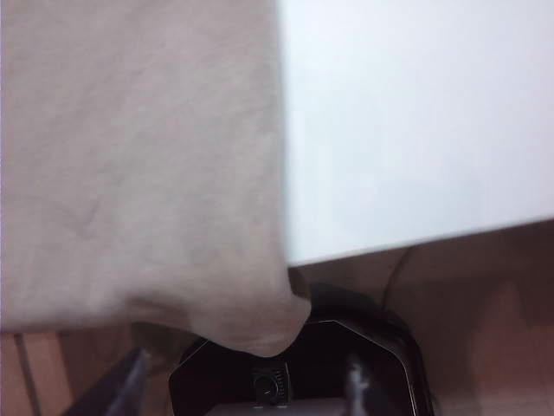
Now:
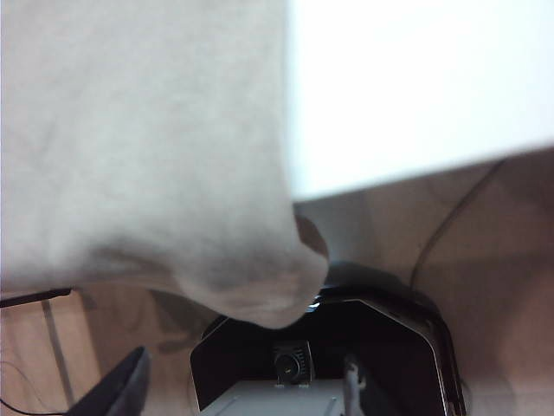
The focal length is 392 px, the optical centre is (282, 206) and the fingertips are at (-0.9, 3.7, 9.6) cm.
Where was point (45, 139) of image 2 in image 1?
[89, 213]
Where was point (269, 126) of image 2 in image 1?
[273, 217]
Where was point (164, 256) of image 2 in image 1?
[186, 305]
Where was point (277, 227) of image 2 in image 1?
[276, 285]
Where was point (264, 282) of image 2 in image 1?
[262, 322]
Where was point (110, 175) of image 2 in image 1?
[147, 245]
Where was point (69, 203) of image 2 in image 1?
[110, 264]
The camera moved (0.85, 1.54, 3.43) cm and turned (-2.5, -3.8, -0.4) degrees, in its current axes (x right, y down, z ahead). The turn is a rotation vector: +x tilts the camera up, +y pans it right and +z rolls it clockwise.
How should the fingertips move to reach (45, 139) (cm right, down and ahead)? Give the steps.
In image 1: (89, 213)
Lens distortion: small
Without the rotation = (89, 213) rotated by (2.5, 3.8, 0.4) degrees = (120, 195)
Disparity in x = 120 − 45 = 75 px
Pixels from centre = 120 − 282 = -162 px
Depth = (focal length × move right − pixels from centre × move ahead) ÷ disparity = (392 × 0.85 − (-162) × 3.43) ÷ 75 = (333.2 − (-555.66)) ÷ 75 = 888.86 ÷ 75 = 11.9 cm
Right of the camera = (x − centre x) × depth ÷ focal length = (45 − 282) × 11.9 ÷ 392 = -7.2 cm
Down from the camera = (y − centre y) × depth ÷ focal length = (139 − 206) × 11.9 ÷ 392 = -2.0 cm
Offset = (right, down, depth) − fingertips = (-7.2, -2.0, 11.9) − (-0.9, 3.7, 9.6) = (-6.3, -5.7, 2.3) cm
Would closing now pinch that exact spot? no
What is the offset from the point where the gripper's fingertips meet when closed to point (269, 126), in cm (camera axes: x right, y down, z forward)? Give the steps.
In image 1: (273, 217)
Lens distortion: small
Without the rotation = (273, 217) rotated by (2.5, 3.8, 0.4) degrees = (299, 200)
Disparity in y = 200 − 126 = 74 px
Pixels from centre = 200 − 206 = -6 px
Depth = (focal length × move down − pixels from centre × move ahead) ÷ disparity = (392 × 1.54 − (-6) × 3.43) ÷ 74 = (603.68 − (-20.58)) ÷ 74 = 624.26 ÷ 74 = 8.4 cm
Right of the camera = (x − centre x) × depth ÷ focal length = (269 − 282) × 8.4 ÷ 392 = -0.3 cm
Down from the camera = (y − centre y) × depth ÷ focal length = (126 − 206) × 8.4 ÷ 392 = -1.7 cm
Offset = (right, down, depth) − fingertips = (-0.3, -1.7, 8.4) − (-0.9, 3.7, 9.6) = (0.6, -5.4, -1.2) cm
Would closing now pinch that exact spot? no
